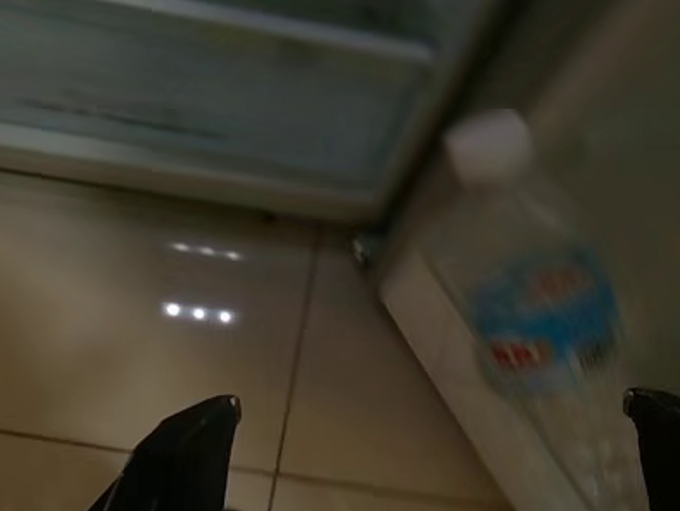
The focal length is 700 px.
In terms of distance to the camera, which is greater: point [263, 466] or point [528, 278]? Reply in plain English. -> Point [263, 466] is more distant.
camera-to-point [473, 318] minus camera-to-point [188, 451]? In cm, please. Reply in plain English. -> By about 19.4 cm.
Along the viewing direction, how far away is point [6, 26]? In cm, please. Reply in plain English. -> 49.8 cm.
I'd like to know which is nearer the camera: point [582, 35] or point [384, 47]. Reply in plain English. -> Closer: point [582, 35]
